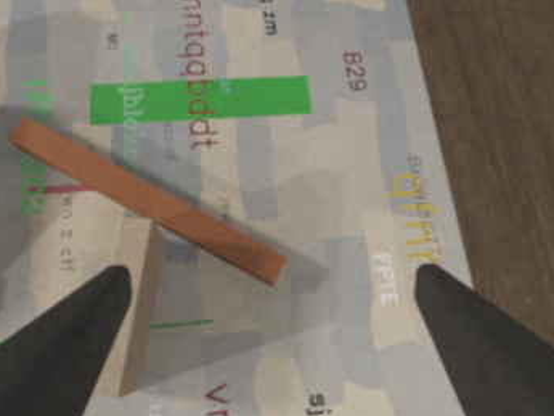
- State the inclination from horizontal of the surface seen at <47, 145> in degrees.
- around 0°
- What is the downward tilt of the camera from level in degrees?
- around 73°
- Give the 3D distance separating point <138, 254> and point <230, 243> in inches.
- around 2.1 inches
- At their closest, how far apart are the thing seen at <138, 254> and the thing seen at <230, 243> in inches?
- around 0.2 inches
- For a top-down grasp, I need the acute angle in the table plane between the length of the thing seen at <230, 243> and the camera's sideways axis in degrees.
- around 28°
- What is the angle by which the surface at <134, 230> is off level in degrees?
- around 0°
